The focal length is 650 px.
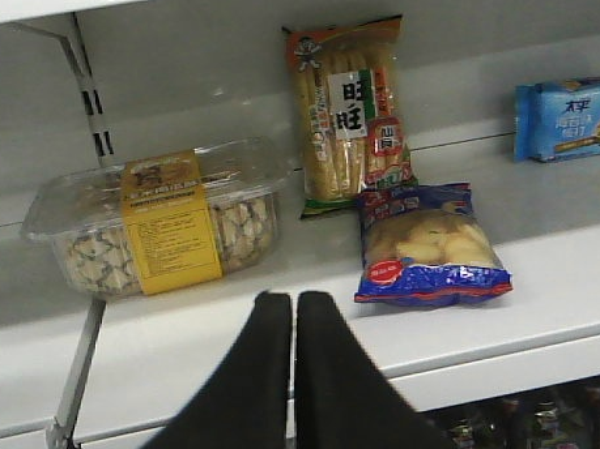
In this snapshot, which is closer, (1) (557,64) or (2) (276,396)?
(2) (276,396)

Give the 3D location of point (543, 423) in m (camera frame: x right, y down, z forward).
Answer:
(0.226, 0.184, 0.623)

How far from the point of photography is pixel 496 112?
77.6 centimetres

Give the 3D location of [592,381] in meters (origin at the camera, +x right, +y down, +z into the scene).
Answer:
(0.281, 0.150, 0.640)

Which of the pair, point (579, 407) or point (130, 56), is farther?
point (130, 56)

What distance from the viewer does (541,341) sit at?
0.457 meters

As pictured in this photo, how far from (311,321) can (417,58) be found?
2.225ft

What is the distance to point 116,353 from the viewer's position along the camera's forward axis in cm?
51.9

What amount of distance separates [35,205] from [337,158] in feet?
0.989

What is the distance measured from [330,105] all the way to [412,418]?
24.32 inches

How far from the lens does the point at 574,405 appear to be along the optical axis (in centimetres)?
62.8

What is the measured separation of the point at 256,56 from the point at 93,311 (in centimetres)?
32.2

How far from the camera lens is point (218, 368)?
3.54 inches

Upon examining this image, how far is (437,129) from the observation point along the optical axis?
2.542ft

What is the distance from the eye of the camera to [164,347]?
1.690 feet

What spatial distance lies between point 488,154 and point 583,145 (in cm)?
10.6

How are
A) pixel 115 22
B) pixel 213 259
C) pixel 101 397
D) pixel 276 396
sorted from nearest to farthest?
pixel 276 396
pixel 101 397
pixel 213 259
pixel 115 22

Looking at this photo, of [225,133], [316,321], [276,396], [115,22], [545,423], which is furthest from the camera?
[225,133]

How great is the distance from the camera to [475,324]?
0.478 metres

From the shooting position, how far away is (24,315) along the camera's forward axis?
600 mm

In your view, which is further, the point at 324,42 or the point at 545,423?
the point at 324,42

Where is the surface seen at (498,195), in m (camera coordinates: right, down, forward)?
(0.207, -0.031, 0.676)

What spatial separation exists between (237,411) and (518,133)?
2.323ft
